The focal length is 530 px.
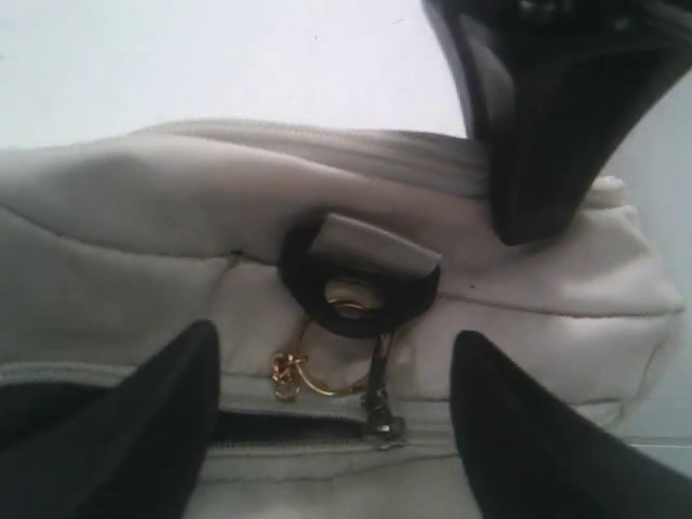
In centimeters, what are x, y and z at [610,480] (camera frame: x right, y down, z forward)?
(3.4, 3.1, 6.8)

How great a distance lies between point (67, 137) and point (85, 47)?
0.168 feet

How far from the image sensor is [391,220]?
142 millimetres

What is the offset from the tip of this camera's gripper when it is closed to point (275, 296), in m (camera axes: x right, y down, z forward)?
(-0.019, -0.015, 0.029)

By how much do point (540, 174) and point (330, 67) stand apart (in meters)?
0.246

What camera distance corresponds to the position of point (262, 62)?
319mm

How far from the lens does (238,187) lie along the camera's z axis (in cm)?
12.7

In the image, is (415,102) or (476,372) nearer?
(476,372)

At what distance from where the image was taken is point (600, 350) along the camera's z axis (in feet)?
0.520

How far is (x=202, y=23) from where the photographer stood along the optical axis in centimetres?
30.4

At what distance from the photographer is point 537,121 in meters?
0.115

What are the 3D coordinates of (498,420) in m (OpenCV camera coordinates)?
(0.027, 0.032, 0.094)

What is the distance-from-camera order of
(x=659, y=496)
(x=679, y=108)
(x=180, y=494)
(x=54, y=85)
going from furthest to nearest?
(x=679, y=108) > (x=54, y=85) > (x=180, y=494) > (x=659, y=496)

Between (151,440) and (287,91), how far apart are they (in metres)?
0.270

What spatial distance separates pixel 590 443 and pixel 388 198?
7.7cm

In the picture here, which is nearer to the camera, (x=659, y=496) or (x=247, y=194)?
(x=659, y=496)

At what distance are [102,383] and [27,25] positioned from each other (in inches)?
7.76

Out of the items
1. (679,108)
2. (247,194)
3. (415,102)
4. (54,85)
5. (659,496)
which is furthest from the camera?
(679,108)

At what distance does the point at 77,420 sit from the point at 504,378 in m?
0.069

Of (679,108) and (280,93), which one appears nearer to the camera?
(280,93)

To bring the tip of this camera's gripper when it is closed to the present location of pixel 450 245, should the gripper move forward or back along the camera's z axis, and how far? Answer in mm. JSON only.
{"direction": "forward", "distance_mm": 32}

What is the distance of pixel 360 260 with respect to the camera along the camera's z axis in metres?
0.144

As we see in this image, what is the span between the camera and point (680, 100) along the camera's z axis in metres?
0.739

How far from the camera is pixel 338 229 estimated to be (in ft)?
0.451

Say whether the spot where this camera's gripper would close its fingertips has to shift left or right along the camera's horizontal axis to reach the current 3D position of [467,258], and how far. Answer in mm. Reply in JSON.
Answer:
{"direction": "right", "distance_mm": 37}

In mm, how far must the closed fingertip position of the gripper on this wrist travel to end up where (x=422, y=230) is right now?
48

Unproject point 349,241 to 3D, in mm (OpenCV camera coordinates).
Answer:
(1, 1, 140)
